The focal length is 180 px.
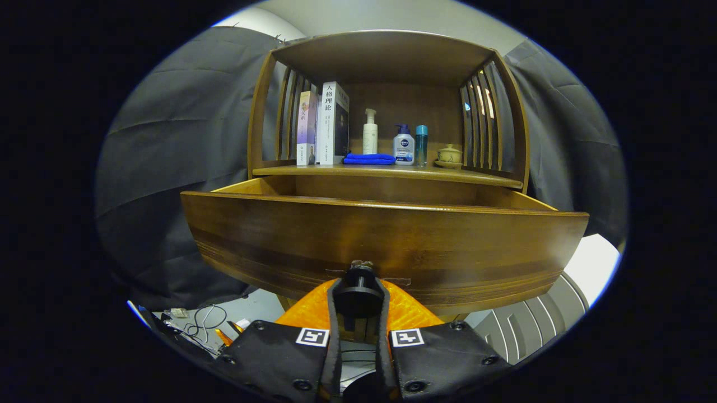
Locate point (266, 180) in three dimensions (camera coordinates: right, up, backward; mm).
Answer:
(-201, 68, -341)

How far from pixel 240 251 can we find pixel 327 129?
0.367 m

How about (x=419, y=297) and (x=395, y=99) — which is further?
(x=395, y=99)

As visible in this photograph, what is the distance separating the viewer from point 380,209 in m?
0.134

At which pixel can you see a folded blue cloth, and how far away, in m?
(369,159), 0.459 m

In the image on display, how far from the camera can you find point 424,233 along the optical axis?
13.7cm

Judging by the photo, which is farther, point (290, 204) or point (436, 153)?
point (436, 153)

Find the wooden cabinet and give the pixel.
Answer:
(386,56)

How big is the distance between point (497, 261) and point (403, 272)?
9.7 cm

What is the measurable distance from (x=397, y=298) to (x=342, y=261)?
0.212ft

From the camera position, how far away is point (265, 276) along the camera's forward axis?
0.177 metres

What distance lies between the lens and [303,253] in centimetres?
15.9

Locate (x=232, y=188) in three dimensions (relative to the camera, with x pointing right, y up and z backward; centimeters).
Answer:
(-22.0, 4.0, -25.0)

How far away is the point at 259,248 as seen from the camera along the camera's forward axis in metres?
0.165

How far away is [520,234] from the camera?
0.126 meters

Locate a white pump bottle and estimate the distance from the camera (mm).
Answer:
[369,132], 489 mm

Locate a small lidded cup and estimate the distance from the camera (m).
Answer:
[449,155], 0.474 m

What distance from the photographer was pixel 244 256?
0.172 metres

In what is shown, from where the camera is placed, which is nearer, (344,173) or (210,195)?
(210,195)

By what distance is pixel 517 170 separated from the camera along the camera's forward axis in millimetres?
246

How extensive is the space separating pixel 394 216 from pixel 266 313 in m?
1.186

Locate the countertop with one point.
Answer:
(482, 176)

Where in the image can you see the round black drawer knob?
(358, 291)
